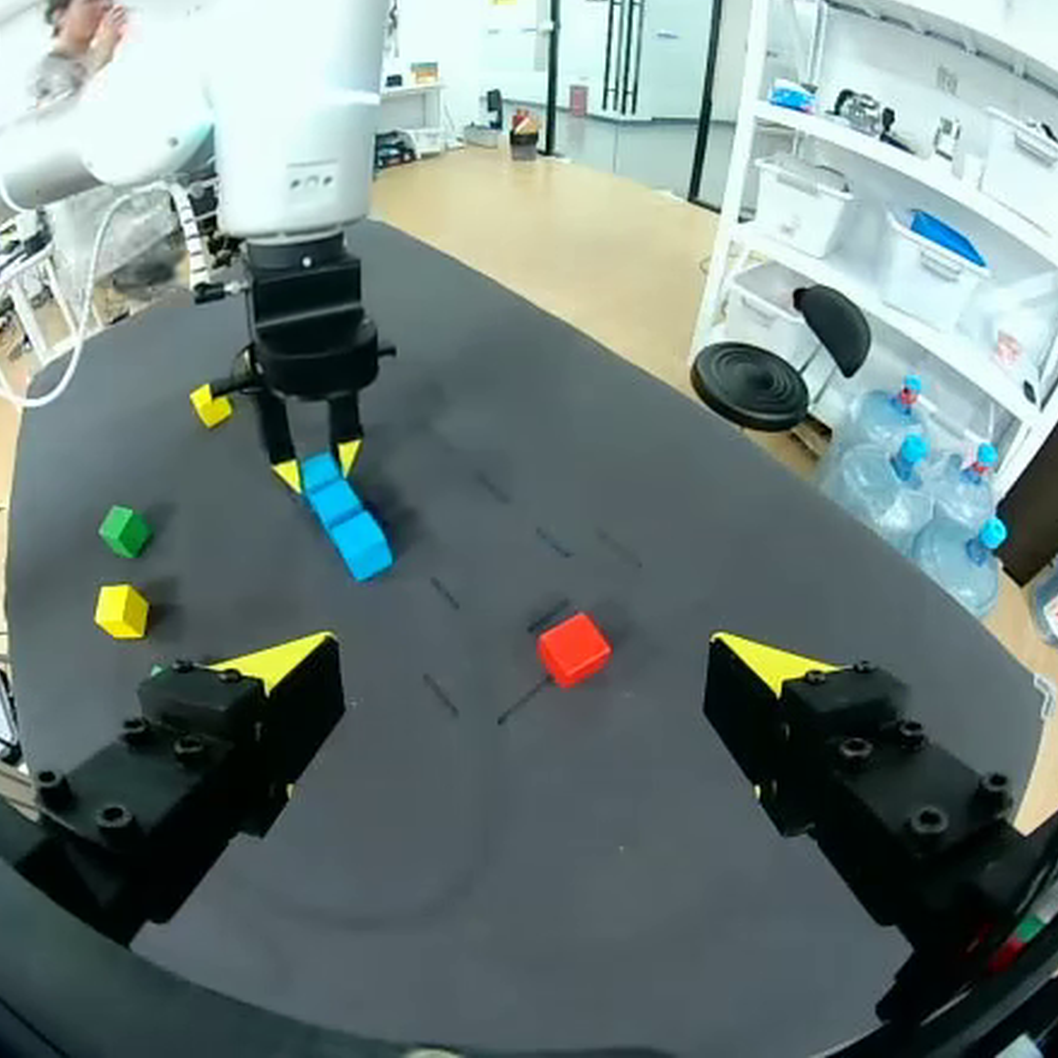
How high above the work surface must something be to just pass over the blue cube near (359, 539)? 2.9 cm
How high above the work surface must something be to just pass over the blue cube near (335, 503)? 2.9 cm
